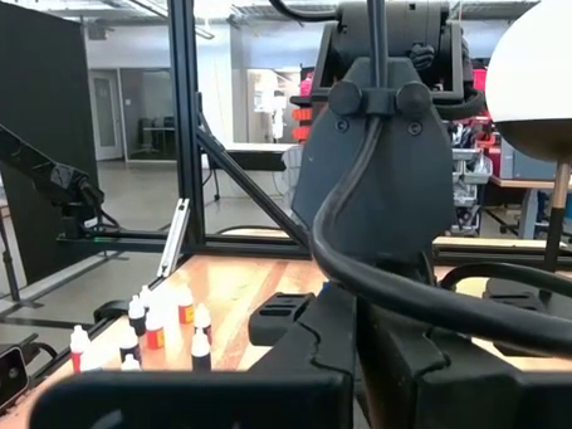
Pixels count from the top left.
Q: What depth does the camera see the loose bottles @ (150, 328) at? Report lengths in feet. Just the number.
A: 1.5
Q: So which is further, point (108, 108) or point (39, 87)?
A: point (108, 108)
Q: What distance separates point (93, 13) from the camera? Report lengths in feet. Just the number.
A: 15.8
Q: What's the spatial distance between the loose bottles @ (150, 328) and point (108, 108)? Report lengths in feet. Just the number.
A: 17.1
Q: Calculate the distance from point (93, 13) to point (104, 101). Report lengths in feet. Just the number.
A: 3.2
Q: how far away is point (219, 34) from the camera in this shot
Report lengths in feet. Just the number.
A: 15.8
